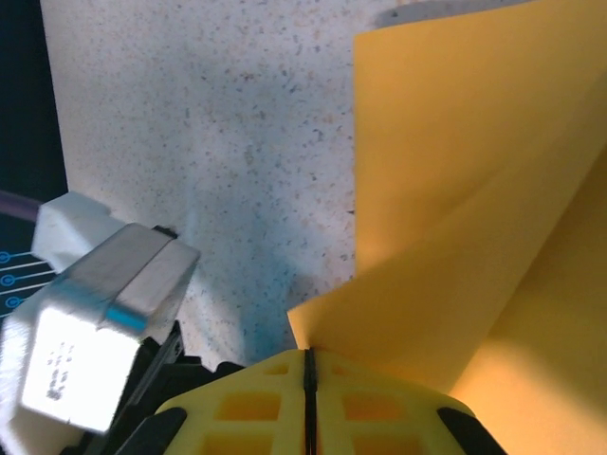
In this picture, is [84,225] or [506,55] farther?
[84,225]

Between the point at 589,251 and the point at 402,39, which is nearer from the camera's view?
the point at 589,251

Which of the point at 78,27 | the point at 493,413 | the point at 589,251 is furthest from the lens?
the point at 78,27

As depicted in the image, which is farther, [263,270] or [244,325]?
[244,325]

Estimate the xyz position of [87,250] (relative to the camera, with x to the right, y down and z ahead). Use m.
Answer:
(-0.059, 0.005, 0.100)

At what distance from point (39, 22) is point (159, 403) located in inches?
22.19

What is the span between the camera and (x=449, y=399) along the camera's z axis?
0.065 m

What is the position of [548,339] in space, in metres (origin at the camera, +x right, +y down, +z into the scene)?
(0.056, 0.025, 0.085)

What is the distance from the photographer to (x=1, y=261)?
530mm

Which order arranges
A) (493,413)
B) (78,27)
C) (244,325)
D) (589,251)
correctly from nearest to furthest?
(589,251), (493,413), (244,325), (78,27)

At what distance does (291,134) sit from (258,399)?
0.101 metres

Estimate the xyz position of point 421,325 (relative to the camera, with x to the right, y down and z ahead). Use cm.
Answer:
(3.0, 2.4, 9.5)

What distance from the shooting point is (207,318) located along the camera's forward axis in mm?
233

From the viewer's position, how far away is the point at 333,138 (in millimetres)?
128

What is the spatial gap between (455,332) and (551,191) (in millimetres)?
41

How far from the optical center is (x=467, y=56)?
88 mm

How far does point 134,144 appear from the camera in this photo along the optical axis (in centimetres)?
28.2

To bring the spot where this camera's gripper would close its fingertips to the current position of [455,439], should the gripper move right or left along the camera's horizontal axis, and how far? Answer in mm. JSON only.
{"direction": "right", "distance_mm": 21}

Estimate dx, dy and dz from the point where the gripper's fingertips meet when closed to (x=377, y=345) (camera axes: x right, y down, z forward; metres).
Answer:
(0.017, -0.006, 0.001)

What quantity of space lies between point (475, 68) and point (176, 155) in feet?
0.601

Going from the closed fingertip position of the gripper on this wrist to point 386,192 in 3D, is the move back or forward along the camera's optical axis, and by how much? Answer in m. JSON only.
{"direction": "forward", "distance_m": 0.020}

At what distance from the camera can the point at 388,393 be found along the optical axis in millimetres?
69

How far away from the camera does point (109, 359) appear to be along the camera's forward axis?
86mm

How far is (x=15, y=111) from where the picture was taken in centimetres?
49.1

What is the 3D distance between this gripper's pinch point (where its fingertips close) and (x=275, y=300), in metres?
0.080

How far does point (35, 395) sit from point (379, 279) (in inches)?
3.62

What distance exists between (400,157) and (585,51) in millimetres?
47
